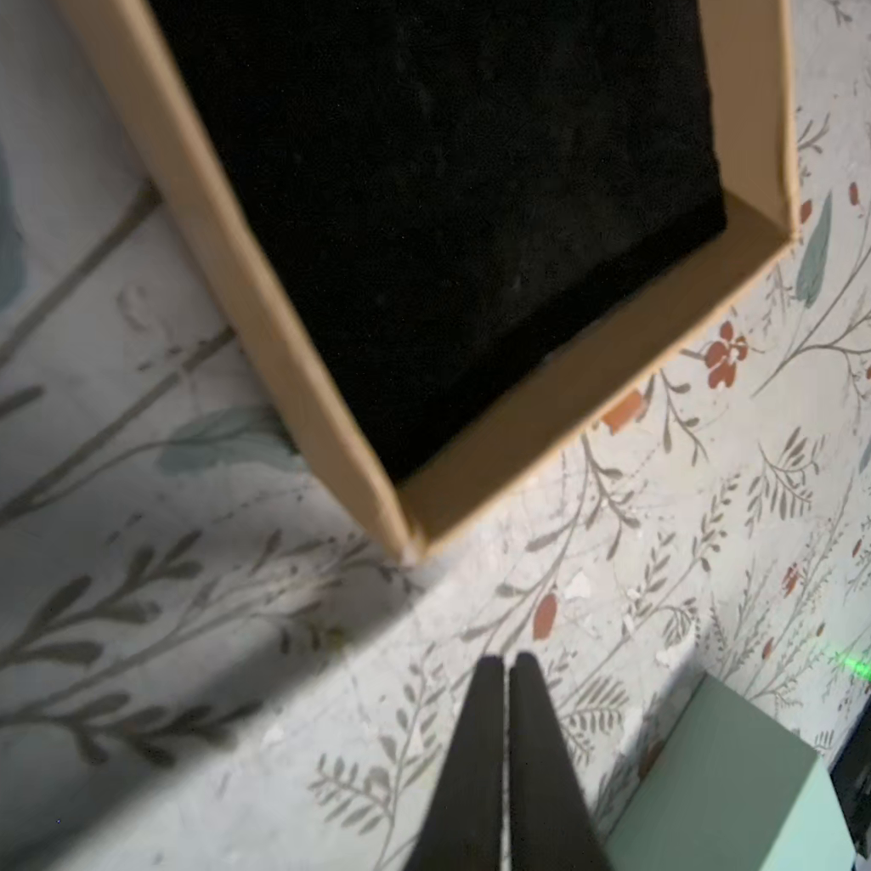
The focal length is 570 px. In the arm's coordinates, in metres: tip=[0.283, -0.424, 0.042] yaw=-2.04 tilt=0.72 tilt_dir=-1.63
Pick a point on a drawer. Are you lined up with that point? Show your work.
Drawer: pixel (752, 27)
Spot straight below the gripper: (439, 624)
Gap right in the picture ≈ 0.040 m
Gap up in the picture ≈ 0.098 m
Picture right, in the arm's axes = (cos(yaw), sin(yaw)) = (cos(-2.04), sin(-2.04)) = (-0.452, -0.892)
Picture up, in the arm's axes = (-sin(yaw), cos(yaw)) = (0.892, -0.452)
Move = gap right · picture right + gap up · picture up = 0.040 · (-0.452, -0.892) + 0.098 · (0.892, -0.452) = (0.069, -0.080) m
New position = tip + move = (0.283, -0.424) + (0.069, -0.080) = (0.352, -0.504) m
Distance to move = √(0.069² + (-0.080)²) = 0.106 m
Lined up (within 0.02 m)? 0.106 ≥ 0.02, so no
